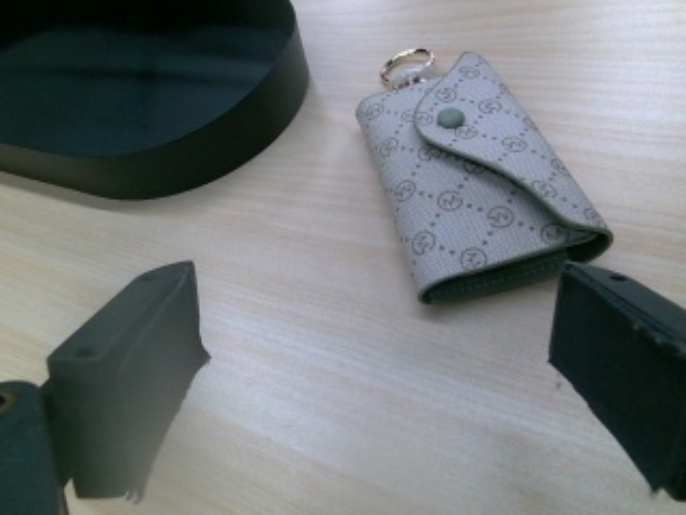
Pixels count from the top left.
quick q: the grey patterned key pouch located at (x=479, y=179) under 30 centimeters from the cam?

Yes.

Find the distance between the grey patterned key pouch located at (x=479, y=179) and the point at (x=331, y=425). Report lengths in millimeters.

Just about 98 millimeters.

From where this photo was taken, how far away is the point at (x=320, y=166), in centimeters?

The depth is 21.8 centimeters.

